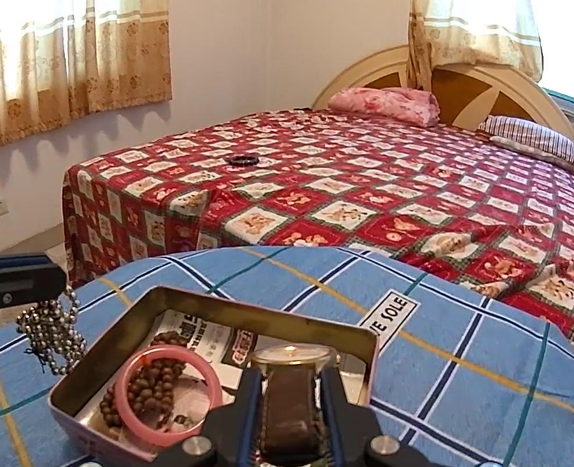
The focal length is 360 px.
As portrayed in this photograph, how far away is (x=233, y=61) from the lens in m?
2.433

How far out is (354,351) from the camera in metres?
0.264

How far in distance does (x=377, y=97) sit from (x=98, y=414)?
199.8 cm

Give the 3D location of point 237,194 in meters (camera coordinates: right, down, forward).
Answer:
(-0.088, -0.072, 0.637)

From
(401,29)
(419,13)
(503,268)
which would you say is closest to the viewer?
(503,268)

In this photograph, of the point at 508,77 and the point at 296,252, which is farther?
the point at 508,77

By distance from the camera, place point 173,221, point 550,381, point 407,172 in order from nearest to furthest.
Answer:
point 550,381, point 173,221, point 407,172

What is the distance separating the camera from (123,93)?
179.9 cm

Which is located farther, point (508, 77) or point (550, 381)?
point (508, 77)

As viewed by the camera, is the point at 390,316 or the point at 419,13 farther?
the point at 419,13

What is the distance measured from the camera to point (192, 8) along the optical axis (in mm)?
1996

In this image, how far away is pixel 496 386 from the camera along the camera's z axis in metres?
0.233

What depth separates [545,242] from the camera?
0.523 m

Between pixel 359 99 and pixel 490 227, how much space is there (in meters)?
1.600

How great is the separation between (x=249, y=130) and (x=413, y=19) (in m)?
1.434

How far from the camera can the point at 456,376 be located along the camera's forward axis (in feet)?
0.818

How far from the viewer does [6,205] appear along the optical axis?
1466mm

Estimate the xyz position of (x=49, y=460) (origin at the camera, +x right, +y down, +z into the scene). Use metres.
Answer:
(-0.172, 0.152, 0.170)

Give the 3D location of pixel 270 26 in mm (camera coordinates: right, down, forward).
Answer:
(-134, -1715, 2565)

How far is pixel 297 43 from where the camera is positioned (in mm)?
2481

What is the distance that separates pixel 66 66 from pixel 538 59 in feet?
8.629

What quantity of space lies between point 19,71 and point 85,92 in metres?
0.418

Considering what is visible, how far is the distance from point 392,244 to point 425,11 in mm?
2102
